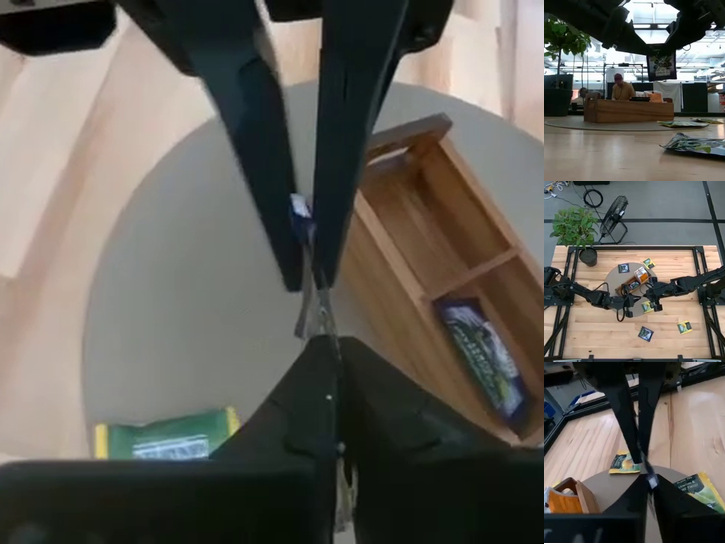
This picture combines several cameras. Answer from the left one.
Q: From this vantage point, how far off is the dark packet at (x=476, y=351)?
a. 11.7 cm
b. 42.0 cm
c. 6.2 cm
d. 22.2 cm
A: d
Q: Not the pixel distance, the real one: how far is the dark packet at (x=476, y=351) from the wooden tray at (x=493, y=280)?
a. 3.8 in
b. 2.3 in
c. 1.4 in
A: b
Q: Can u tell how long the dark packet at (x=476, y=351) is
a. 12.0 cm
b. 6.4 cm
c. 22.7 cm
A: b
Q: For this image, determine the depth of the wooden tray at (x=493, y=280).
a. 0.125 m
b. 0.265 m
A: b
